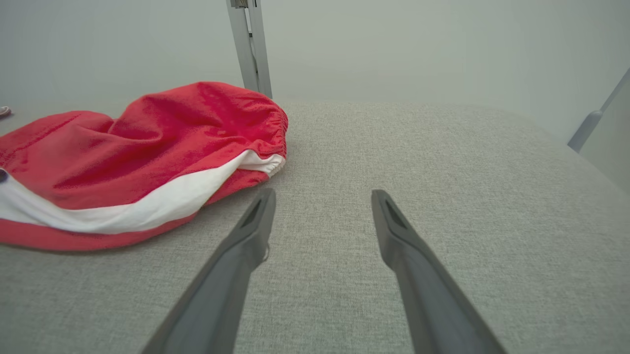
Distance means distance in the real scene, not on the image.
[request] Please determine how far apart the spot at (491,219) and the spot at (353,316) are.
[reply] About 14.1 cm apart.
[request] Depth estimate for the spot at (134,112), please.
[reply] Close to 18.0 cm.
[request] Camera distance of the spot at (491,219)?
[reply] Its depth is about 19.5 cm.
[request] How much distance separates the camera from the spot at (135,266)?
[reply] Depth: 16.5 cm.
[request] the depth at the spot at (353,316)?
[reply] Approximately 14.2 cm.
